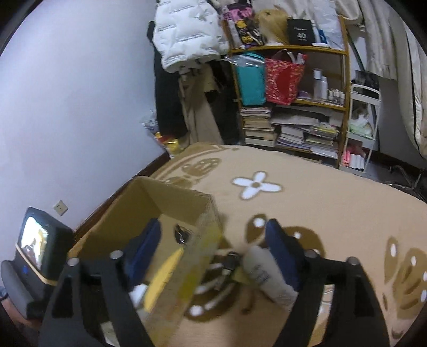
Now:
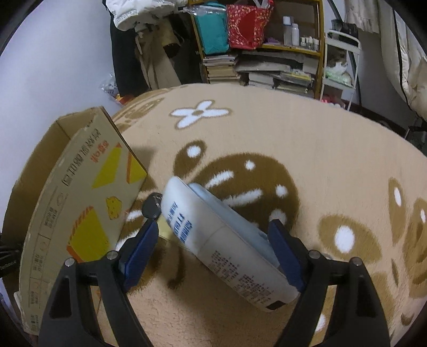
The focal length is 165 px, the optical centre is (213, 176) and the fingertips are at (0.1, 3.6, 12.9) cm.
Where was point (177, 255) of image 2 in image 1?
[250, 293]
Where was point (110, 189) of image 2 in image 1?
[205, 251]
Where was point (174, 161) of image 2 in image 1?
[245, 229]
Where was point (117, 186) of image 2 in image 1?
[208, 248]
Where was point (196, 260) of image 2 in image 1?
[263, 296]
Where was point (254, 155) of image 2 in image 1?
[301, 228]
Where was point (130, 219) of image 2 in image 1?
[211, 268]
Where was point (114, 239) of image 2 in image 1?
[198, 284]
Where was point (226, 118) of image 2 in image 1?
[279, 194]
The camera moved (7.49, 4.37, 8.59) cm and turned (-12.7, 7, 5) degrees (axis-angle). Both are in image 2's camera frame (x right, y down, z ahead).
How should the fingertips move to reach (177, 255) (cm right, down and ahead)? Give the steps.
Match in image 1: (250, 293)
Lens distortion: too large to triangulate
Estimated depth ≈ 14.3 cm
Right of the camera ≈ -3.4 cm
Down from the camera ≈ 7.5 cm
From the fingertips = (right, down, depth) − fingertips = (-3.4, 7.5, 14.3) − (0.1, 3.6, 12.9) = (-3.5, 3.9, 1.4) cm
If I closed now, would that point be between the fingertips? no
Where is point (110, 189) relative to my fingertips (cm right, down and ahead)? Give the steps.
Match in image 1: (205, 251)
Lens distortion: too large to triangulate
Estimated depth ≈ 14.4 cm
Right of the camera ≈ -10.5 cm
Down from the camera ≈ 1.2 cm
From the fingertips = (right, down, depth) − fingertips = (-10.5, 1.2, 14.4) − (0.1, 3.6, 12.9) = (-10.6, -2.4, 1.5) cm
If I closed now, would that point be between the fingertips? no
